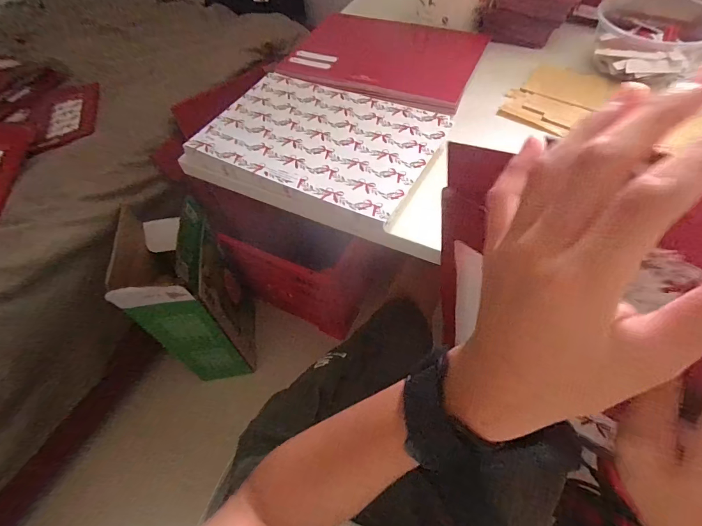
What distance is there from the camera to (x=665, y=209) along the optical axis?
11.4cm

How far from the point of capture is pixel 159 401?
2.964 feet

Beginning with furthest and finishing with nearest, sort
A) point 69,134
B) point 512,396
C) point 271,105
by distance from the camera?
point 69,134 → point 271,105 → point 512,396

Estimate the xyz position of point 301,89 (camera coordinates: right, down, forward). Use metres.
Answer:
(-0.065, -0.227, 0.482)

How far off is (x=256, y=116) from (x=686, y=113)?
1.399 feet

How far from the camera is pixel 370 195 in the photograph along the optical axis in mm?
365

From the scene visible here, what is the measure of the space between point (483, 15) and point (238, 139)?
0.41m

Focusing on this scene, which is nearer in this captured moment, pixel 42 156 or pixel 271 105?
pixel 271 105

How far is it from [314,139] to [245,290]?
524 mm

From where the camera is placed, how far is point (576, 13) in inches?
21.39

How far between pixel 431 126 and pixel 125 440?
3.100 ft

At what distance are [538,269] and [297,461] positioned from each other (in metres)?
0.18

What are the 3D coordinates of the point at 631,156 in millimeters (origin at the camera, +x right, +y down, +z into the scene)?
(93, -35, 122)

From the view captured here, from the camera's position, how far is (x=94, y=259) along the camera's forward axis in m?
0.62

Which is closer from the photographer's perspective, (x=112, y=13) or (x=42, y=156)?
(x=42, y=156)

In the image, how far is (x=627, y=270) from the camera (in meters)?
0.12

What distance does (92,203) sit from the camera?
24.70 inches

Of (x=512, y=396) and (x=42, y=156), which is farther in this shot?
(x=42, y=156)

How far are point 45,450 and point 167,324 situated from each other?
346 millimetres

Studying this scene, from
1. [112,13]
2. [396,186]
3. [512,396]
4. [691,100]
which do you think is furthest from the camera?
[112,13]

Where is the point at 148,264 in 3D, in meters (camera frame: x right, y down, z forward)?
(-0.375, 0.003, 0.682)

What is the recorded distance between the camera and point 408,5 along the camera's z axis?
0.60 metres

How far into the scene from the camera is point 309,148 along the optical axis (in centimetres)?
41.5
